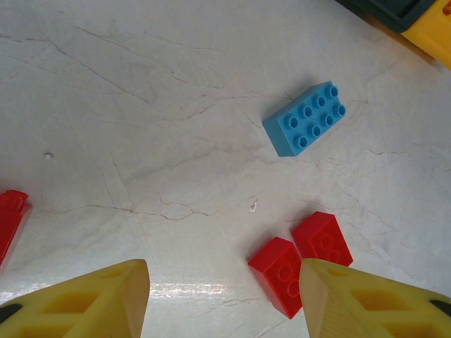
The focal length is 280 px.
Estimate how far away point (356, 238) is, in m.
0.265
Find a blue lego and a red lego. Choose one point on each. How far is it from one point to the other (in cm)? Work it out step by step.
Blue lego: at (293, 128), depth ≈ 19.4 cm
Red lego: at (275, 265), depth ≈ 19.2 cm
Difference in the image plane ≈ 9.7 cm
Depth difference = 19.4 − 19.2 = 0.2 cm
Total distance = √(difference in the image plane² + depth difference²) = √(9.7² + 0.2²) = 9.7 cm
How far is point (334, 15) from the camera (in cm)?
24.3
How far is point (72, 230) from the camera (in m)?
0.153
